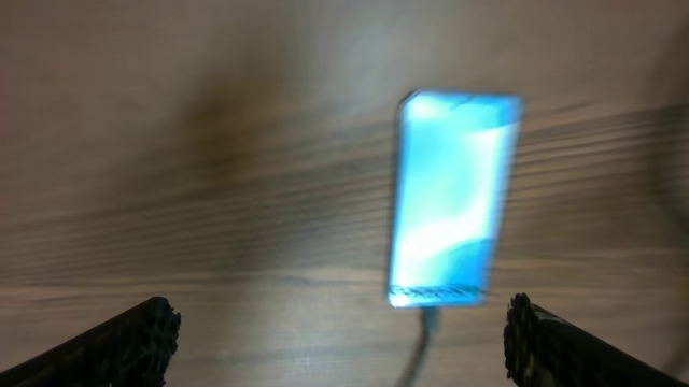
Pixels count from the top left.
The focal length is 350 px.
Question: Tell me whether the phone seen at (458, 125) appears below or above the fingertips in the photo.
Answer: above

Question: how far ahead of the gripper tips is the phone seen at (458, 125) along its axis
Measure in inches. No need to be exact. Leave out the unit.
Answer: 6

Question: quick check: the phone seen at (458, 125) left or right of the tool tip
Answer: right

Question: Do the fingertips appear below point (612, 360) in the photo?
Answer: no

